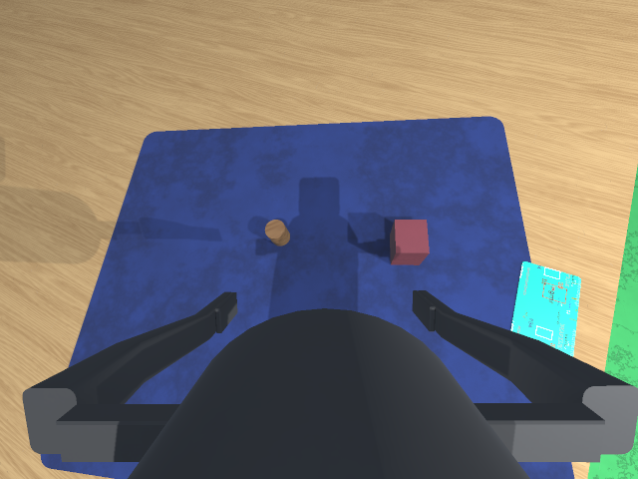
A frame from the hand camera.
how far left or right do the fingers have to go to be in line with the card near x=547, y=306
22.2 centimetres to the right, approximately.
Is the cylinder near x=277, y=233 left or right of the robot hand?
Confirmed: left.
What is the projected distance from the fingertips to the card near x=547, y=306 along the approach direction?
Still 12.9 centimetres.
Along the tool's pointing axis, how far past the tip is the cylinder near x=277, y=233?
Approx. 17.1 centimetres.
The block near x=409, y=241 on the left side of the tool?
No.
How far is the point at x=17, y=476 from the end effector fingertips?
40.9 centimetres, roughly.
